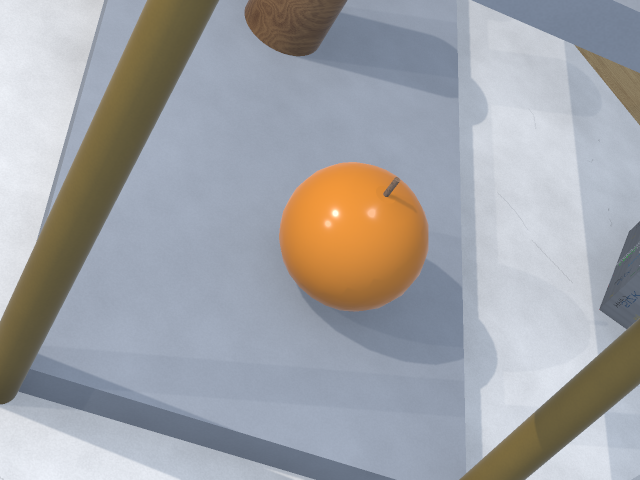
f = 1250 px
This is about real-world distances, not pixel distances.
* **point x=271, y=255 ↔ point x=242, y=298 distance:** 3.0cm
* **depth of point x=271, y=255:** 54.2cm
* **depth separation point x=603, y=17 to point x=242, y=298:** 19.8cm
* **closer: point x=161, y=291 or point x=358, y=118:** point x=161, y=291
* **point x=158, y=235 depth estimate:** 52.1cm
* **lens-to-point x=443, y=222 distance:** 60.4cm
